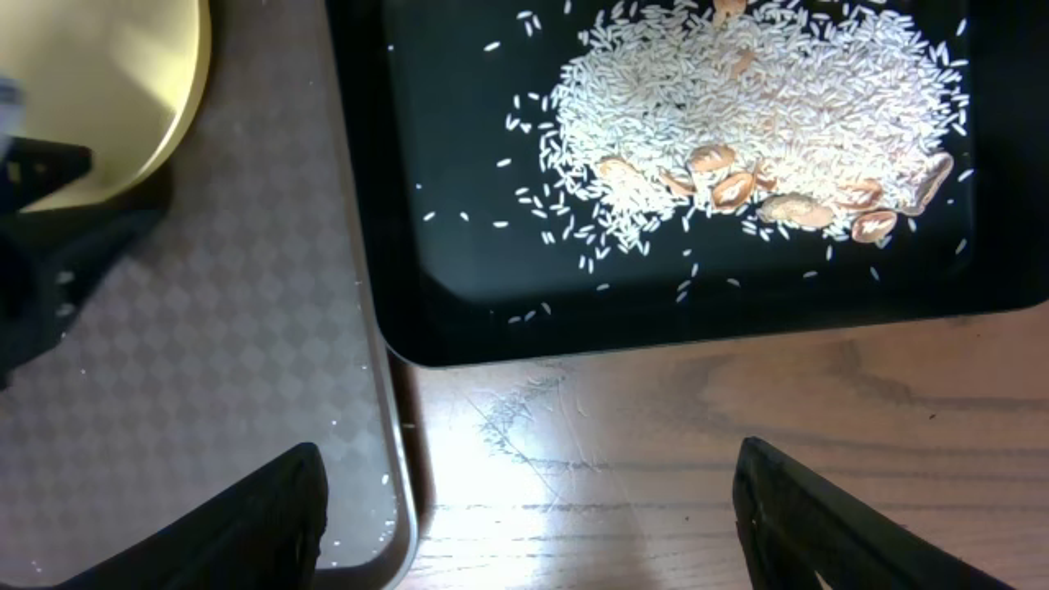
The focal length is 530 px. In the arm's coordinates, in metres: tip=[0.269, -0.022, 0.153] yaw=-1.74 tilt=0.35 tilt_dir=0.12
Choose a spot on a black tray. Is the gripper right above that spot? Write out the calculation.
Black tray: pixel (461, 272)
Spot straight below the gripper: (554, 342)
Offset right in the picture ≈ -0.046 m
Offset up in the picture ≈ 0.030 m
Picture right, in the arm's axes = (cos(yaw), sin(yaw)) = (cos(-1.74), sin(-1.74)) = (-0.168, -0.986)
Picture up, in the arm's axes = (-sin(yaw), cos(yaw)) = (0.986, -0.168)
Move = offset right × picture right + offset up × picture up = -0.046 × (-0.168, -0.986) + 0.030 × (0.986, -0.168) = (0.037, 0.040) m
Target = tip + move = (0.269, -0.022) + (0.037, 0.040) = (0.306, 0.018) m
Length of the move = √(0.037² + 0.040²) = 0.054 m
Lined up (within 0.02 m)? 0.054 ≥ 0.02, so no
